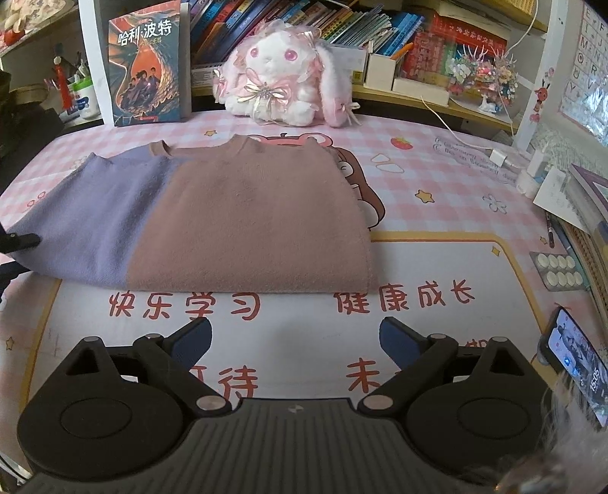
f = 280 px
<question>Say the depth of the surface at (525, 237). Measure in mm. Tell me briefly.</question>
<answer>I'd say 282 mm.</answer>
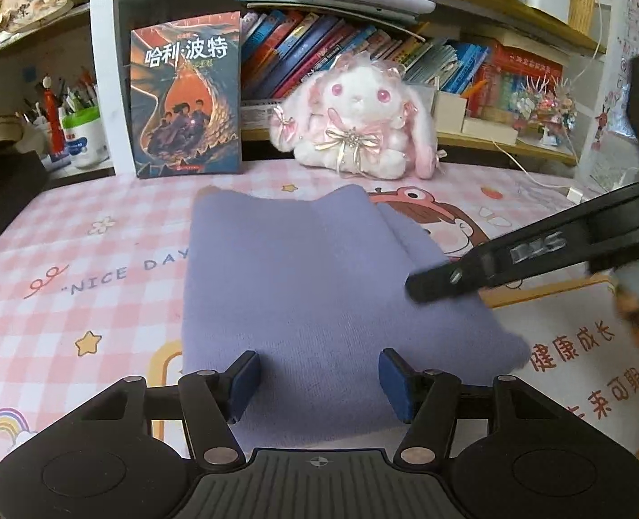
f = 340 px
<question>Say the depth of the surface at (66, 332). Measure in mm. Tell me briefly.</question>
<answer>I'd say 219 mm.</answer>
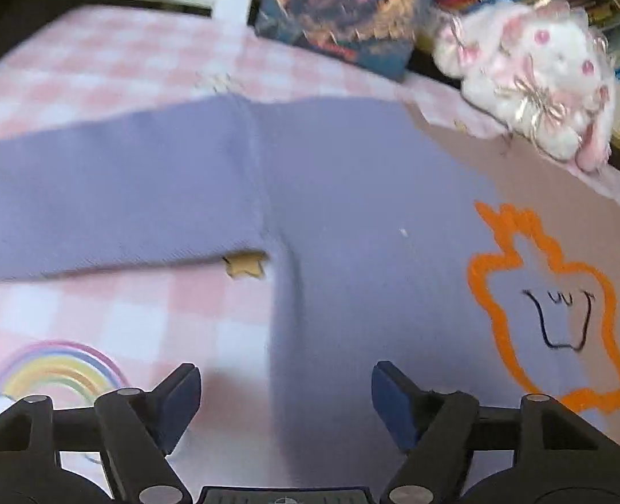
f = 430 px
<question>Say the depth of the surface at (280, 197). Measure in mm. Tell me briefly.</question>
<answer>I'd say 237 mm.</answer>
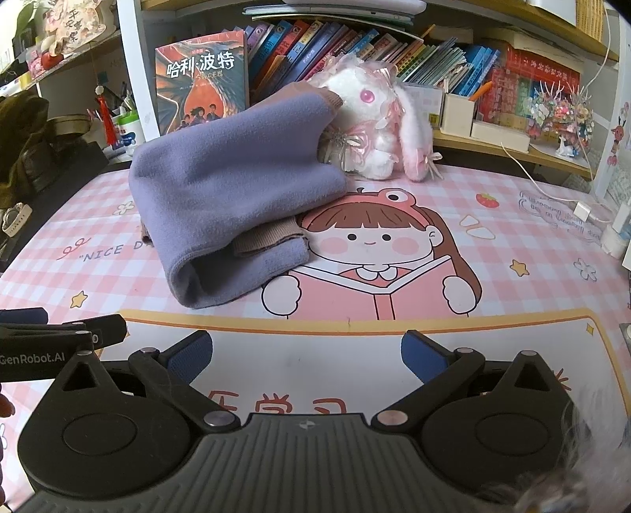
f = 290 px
<question>Say the depth of the surface at (291, 128). Measure in mm. Tell me briefly.</question>
<answer>I'd say 309 mm.</answer>
